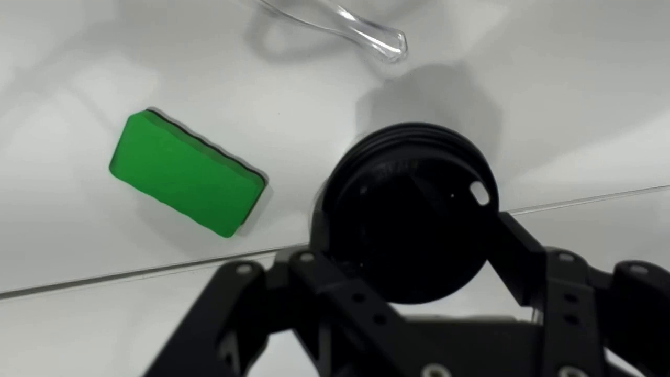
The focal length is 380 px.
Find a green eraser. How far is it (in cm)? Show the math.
Position in the image: (189, 172)
Endpoints: (121, 134), (253, 210)
Size in the image = √((253 − 121)² + (210 − 134)²) = 152 px
Physical size ≈ 10.7 cm
Depth = focal length × physical size / size in the image = 380 × 10.7 / 152 = 26.7 cm
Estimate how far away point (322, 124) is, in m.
0.281
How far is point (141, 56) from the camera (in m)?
0.270
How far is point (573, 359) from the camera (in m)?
0.072
